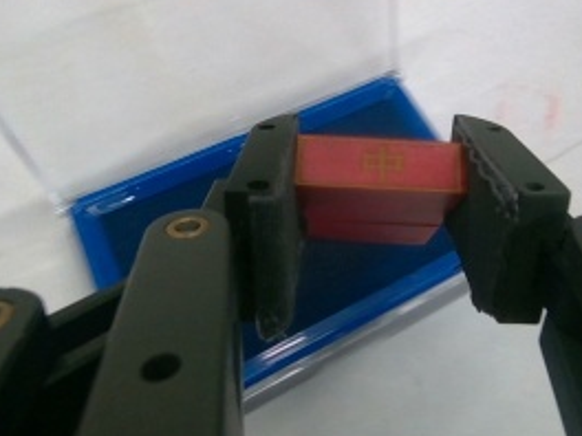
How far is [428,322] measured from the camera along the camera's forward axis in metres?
0.17

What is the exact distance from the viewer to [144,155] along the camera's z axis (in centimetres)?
19.9

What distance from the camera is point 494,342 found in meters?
0.17

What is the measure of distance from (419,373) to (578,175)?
0.11 m

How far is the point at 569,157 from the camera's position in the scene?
0.19 meters

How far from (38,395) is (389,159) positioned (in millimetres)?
73

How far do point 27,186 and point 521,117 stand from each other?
0.21 meters

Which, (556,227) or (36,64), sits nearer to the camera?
(556,227)

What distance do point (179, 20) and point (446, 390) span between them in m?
0.20

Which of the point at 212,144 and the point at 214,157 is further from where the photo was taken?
the point at 212,144

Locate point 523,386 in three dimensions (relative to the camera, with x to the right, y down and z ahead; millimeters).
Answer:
(81, 59, 160)

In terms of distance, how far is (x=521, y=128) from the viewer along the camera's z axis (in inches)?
7.90

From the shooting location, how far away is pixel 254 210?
8.2 cm

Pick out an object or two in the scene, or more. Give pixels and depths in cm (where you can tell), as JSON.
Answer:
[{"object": "blue case", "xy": [164, 205]}, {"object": "red block", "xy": [375, 183], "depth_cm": 9.9}]

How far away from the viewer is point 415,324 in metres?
0.17

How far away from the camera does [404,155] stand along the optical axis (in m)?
0.10

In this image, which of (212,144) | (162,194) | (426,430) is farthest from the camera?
(212,144)

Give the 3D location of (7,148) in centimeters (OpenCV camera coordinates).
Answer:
(-11.2, -2.8, 20.1)
